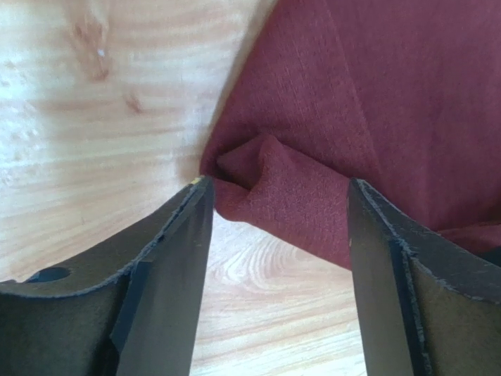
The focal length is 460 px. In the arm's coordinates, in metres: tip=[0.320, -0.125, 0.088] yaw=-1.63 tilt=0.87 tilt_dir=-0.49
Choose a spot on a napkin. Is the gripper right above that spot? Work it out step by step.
Napkin: at (417, 65)
Going straight down, the gripper lands at: (205, 154)
Offset right in the image: about 0.133 m
Offset up in the image: about 0.047 m
Image right, in the arm's axes = (cos(yaw), sin(yaw)) = (cos(-1.63), sin(-1.63)) = (-0.059, -0.998)
Image up, in the arm's axes = (-sin(yaw), cos(yaw)) = (0.998, -0.059)
Move = offset right * image right + offset up * image up = 0.133 * (-0.059, -0.998) + 0.047 * (0.998, -0.059) = (0.039, -0.136) m
Target = tip + move = (0.320, -0.125) + (0.039, -0.136) = (0.359, -0.261) m
Distance to move = sqrt(0.039^2 + (-0.136)^2) = 0.141 m
Lined up (within 0.02 m)? 0.141 >= 0.02, so no
